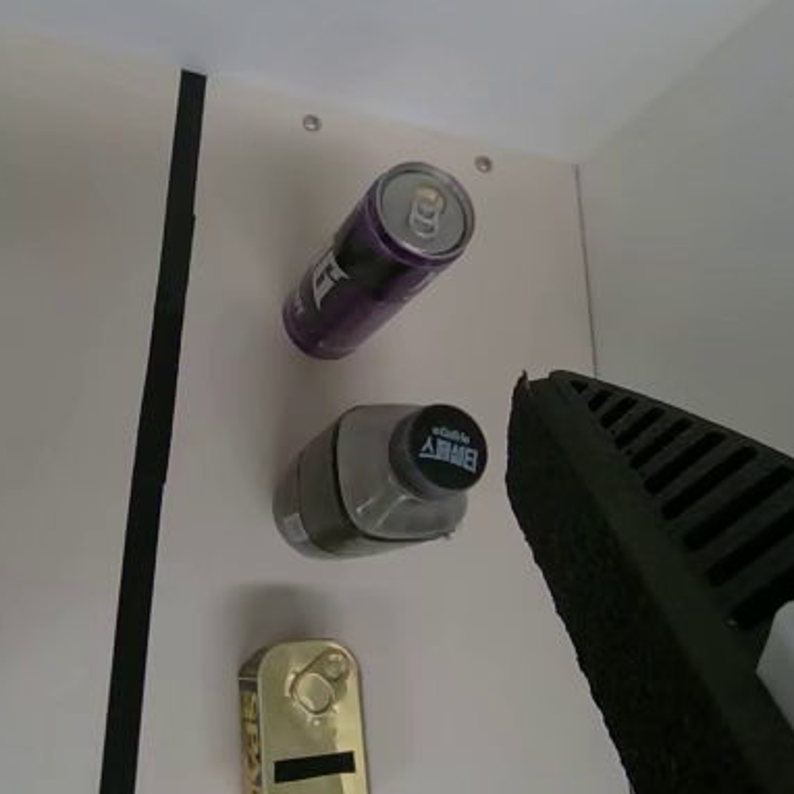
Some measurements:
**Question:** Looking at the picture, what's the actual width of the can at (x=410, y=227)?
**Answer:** about 5.1 cm

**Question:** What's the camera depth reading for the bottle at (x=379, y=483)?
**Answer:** about 36.5 cm

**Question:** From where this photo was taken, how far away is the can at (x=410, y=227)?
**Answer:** about 40.2 cm

